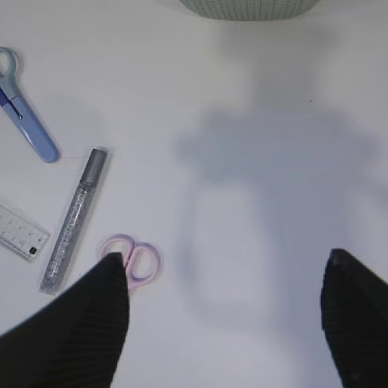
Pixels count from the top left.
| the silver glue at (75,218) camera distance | 34 cm. |
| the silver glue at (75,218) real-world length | 13 cm. |
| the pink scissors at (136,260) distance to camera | 35 cm. |
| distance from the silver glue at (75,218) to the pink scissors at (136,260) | 6 cm. |
